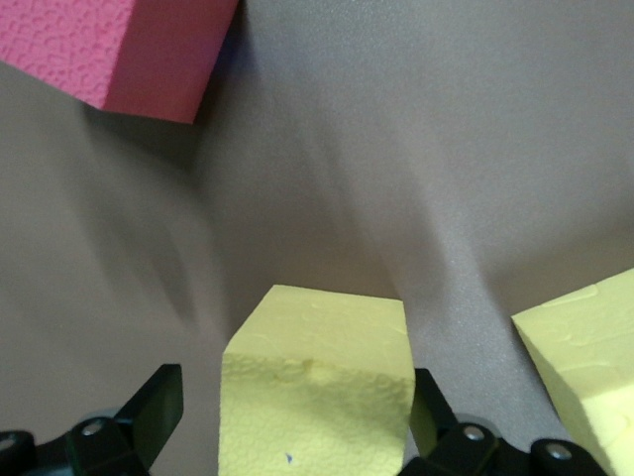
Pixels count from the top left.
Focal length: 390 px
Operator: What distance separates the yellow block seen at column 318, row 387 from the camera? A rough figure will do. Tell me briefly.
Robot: The yellow block seen at column 318, row 387 lies at roughly 11 centimetres from the camera.
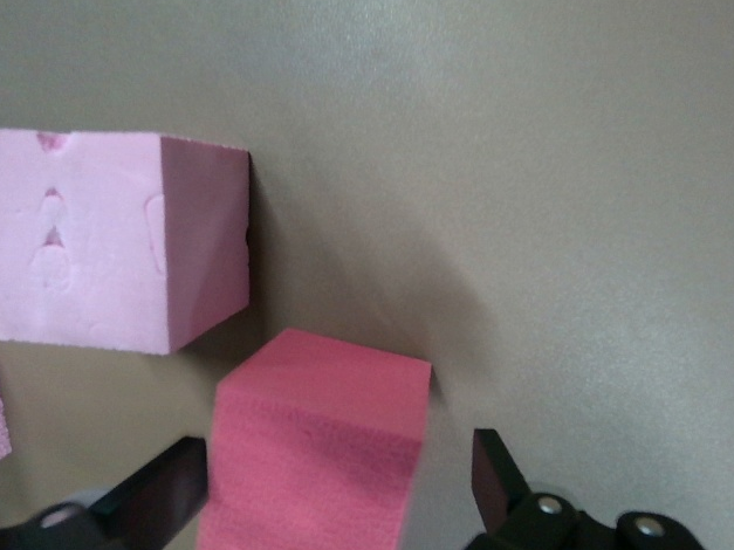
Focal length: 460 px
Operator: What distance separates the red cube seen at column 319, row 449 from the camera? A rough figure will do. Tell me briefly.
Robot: The red cube seen at column 319, row 449 lies at roughly 13 centimetres from the camera.
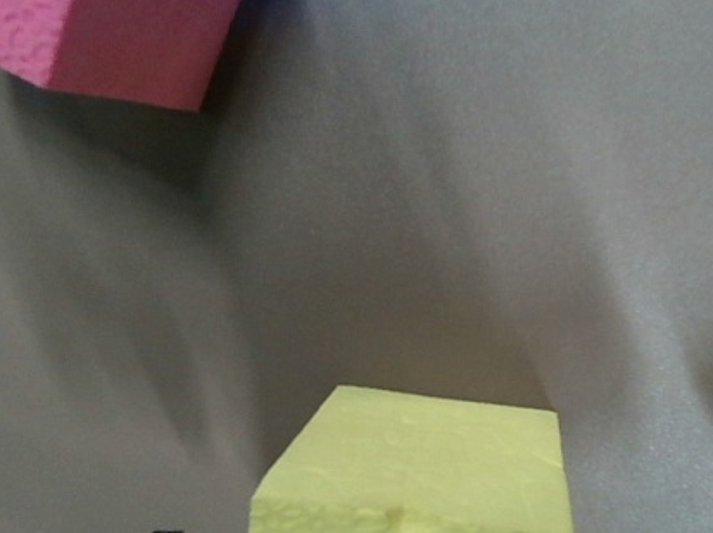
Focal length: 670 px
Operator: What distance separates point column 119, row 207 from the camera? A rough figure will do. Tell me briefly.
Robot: Point column 119, row 207 lies at roughly 19 centimetres from the camera.
